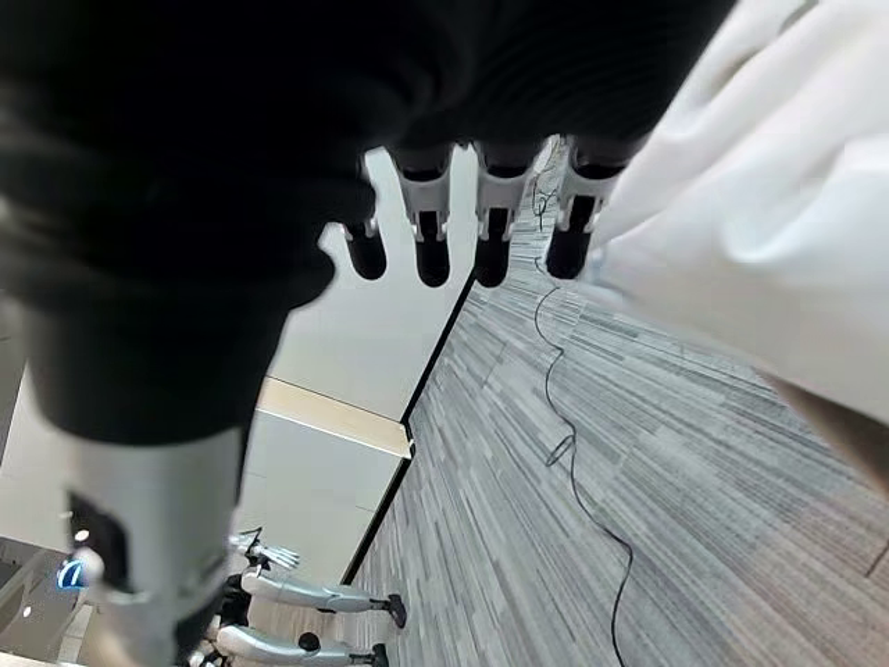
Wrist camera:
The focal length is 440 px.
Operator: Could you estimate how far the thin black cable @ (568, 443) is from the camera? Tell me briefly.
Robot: Around 1097 mm.
